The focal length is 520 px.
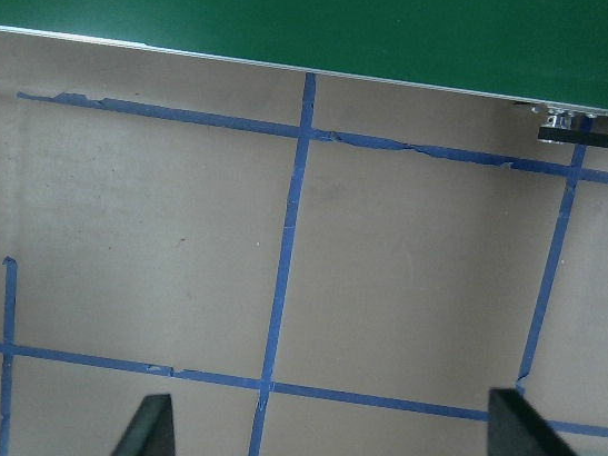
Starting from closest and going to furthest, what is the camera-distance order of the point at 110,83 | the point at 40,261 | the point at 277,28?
the point at 277,28 < the point at 110,83 < the point at 40,261

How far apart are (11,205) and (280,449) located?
34.2cm

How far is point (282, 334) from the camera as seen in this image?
48.5 cm

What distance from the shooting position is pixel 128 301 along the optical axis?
477mm

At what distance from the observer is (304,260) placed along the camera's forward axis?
1.546 feet

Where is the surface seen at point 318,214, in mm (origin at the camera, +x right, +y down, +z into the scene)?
(13, -12, 462)

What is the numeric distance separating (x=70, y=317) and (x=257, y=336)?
0.176m

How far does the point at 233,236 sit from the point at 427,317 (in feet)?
0.634

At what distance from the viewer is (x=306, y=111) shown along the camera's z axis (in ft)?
1.455

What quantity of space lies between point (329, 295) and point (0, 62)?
352 millimetres

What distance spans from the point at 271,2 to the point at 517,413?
1.032 feet

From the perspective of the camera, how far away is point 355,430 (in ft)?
1.662

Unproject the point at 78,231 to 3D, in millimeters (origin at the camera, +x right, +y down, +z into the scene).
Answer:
(-204, 4, 463)

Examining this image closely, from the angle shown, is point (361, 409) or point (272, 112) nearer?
point (272, 112)

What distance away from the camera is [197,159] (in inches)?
17.76

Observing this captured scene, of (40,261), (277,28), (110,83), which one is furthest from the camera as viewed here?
(40,261)

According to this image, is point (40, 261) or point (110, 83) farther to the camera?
point (40, 261)

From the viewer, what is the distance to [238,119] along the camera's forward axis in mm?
444

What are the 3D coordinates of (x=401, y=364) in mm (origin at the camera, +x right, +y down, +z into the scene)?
(92, 128, 493)

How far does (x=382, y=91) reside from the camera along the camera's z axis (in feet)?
1.447

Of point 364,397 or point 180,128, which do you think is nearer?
point 180,128

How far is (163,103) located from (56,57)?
0.099 metres

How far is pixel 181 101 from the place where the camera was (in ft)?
1.445
